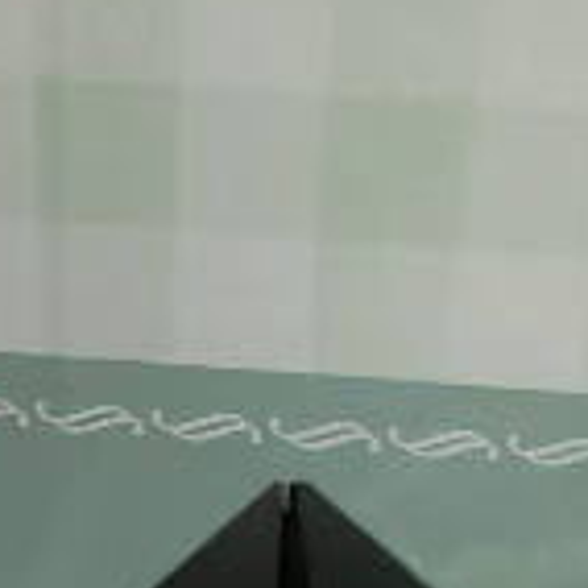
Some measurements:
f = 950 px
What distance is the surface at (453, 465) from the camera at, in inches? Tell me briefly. From the lens, the surface at (453, 465) is about 11.4 inches away.
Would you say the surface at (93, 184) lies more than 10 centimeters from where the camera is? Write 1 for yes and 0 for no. 1
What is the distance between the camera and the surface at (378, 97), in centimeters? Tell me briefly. The camera sees the surface at (378, 97) at a depth of 26.4 centimeters.
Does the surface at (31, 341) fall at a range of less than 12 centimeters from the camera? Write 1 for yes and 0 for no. 0
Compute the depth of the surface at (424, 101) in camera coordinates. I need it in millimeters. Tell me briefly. The surface at (424, 101) lies at roughly 264 millimeters from the camera.
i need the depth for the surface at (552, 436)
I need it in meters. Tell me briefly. The camera is separated from the surface at (552, 436) by 0.286 meters.
